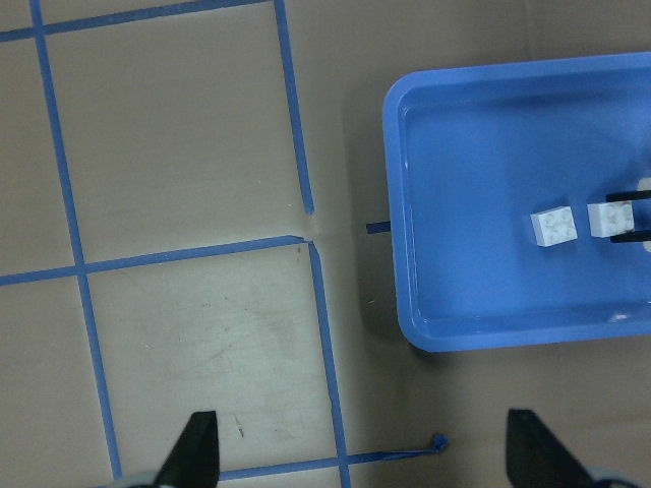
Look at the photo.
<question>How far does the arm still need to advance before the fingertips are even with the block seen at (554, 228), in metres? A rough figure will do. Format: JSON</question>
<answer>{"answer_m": 0.30}</answer>
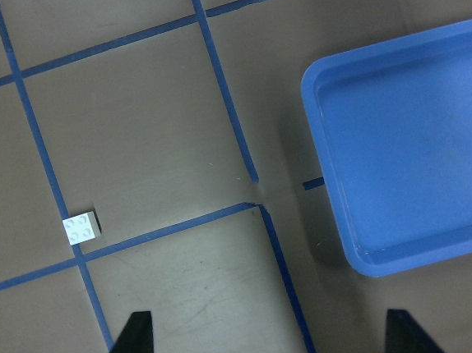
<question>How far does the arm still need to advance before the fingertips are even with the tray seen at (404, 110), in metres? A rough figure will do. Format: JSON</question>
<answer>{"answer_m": 0.32}</answer>
